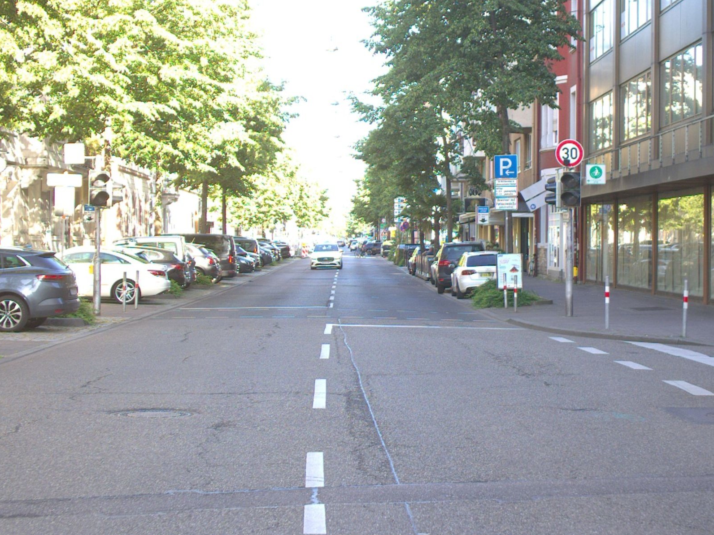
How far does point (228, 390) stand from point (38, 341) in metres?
8.14

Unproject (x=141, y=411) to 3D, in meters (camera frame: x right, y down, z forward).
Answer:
(-1.92, 1.28, 13.76)

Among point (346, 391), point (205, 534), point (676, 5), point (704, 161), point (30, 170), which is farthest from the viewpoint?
point (30, 170)

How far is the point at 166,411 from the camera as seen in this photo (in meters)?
13.7

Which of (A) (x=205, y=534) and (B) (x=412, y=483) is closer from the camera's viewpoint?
(A) (x=205, y=534)

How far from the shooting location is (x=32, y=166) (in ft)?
171

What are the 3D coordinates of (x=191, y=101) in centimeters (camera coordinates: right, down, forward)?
(-458, -458, 4259)

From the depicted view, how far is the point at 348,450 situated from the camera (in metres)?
11.2

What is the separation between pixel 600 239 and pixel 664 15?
12303 mm

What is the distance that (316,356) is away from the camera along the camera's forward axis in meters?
19.9

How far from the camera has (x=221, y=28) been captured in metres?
44.5

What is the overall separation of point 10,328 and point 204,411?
12849 mm

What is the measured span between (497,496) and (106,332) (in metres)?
17.3

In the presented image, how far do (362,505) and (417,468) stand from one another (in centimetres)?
143

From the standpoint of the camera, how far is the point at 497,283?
4091 centimetres

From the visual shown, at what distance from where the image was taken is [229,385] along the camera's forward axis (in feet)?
52.3

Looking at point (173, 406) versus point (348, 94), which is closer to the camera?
point (173, 406)

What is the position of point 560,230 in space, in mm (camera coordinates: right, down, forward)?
(8284, -1468, 62391)

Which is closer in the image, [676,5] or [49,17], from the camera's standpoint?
[49,17]

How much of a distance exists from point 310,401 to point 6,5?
14.6 m

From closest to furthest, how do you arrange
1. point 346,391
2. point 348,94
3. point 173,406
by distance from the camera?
1. point 173,406
2. point 346,391
3. point 348,94

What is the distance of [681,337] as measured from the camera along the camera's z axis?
2510 cm

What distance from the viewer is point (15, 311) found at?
84.8 ft
